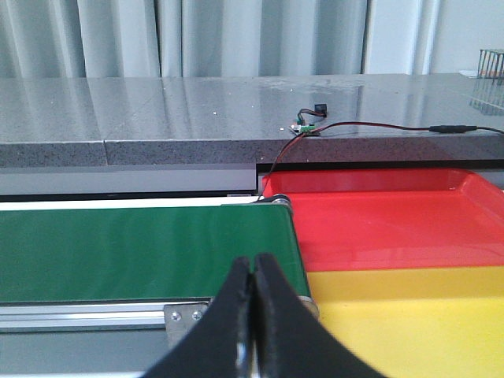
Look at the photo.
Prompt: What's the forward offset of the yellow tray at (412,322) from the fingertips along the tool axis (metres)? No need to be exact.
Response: 0.19 metres forward.

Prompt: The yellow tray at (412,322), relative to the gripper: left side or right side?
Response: I'd say right.

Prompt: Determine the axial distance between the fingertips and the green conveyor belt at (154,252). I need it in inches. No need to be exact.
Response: 8 inches from the fingertips.

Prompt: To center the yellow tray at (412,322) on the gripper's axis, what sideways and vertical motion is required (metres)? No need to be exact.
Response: In the gripper frame, pointing the fingers straight at the yellow tray at (412,322) calls for a shift of 0.14 metres right and 0.18 metres down.

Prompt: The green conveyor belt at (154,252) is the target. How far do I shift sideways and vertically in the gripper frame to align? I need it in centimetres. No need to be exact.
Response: The gripper should go 9 centimetres left and 11 centimetres down.

